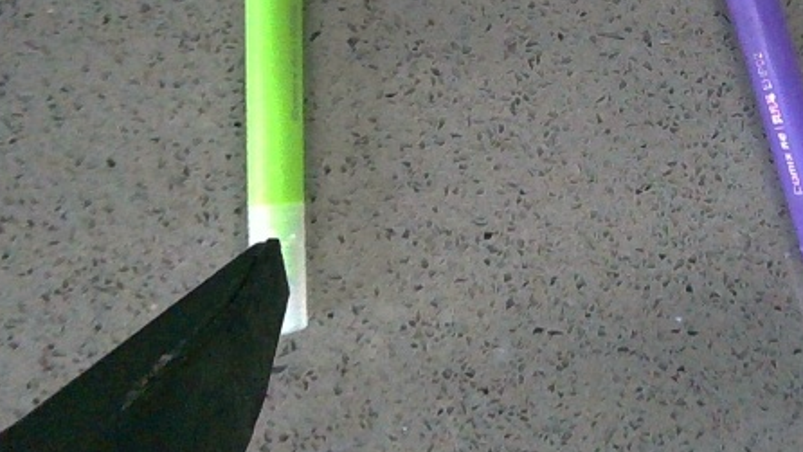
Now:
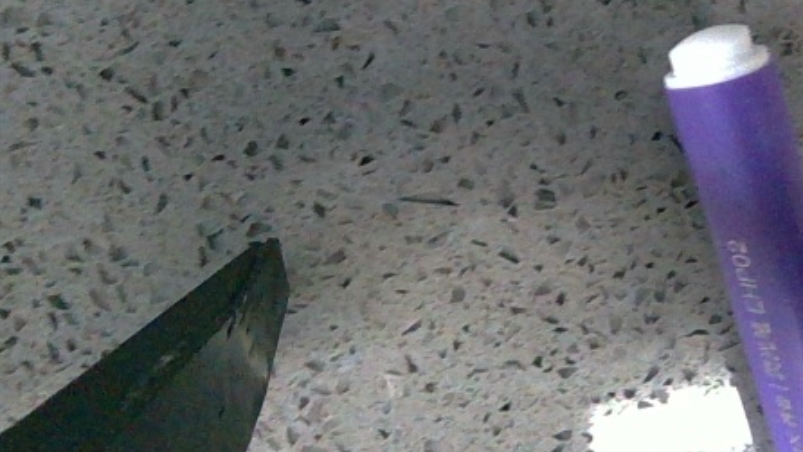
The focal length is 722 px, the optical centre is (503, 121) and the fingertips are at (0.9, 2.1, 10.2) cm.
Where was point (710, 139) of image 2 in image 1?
[746, 13]
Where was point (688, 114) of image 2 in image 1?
[735, 1]
